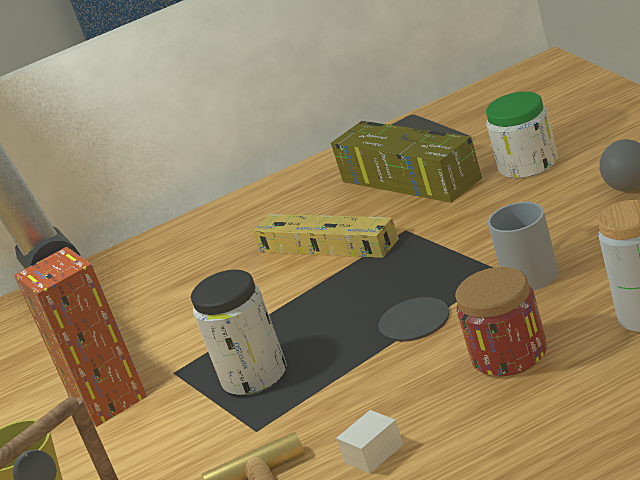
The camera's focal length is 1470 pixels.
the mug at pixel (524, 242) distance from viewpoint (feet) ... 5.6
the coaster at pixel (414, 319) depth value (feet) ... 5.8
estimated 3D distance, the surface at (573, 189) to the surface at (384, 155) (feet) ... 0.9
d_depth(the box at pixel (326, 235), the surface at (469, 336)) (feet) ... 1.1
